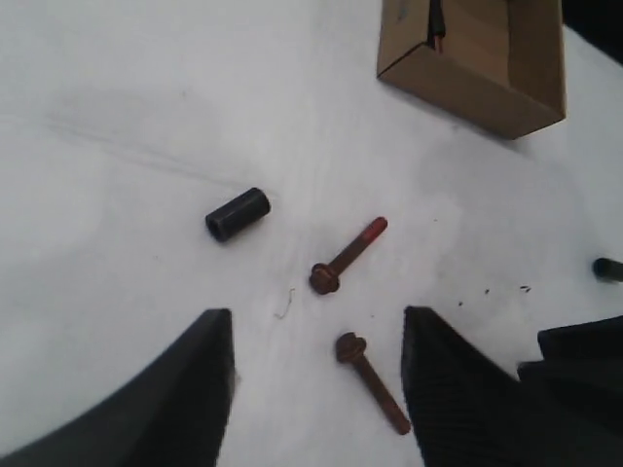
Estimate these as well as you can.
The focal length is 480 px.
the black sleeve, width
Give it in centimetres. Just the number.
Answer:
1.7
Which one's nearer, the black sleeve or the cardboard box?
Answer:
black sleeve
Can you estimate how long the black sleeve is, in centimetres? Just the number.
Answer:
3.8
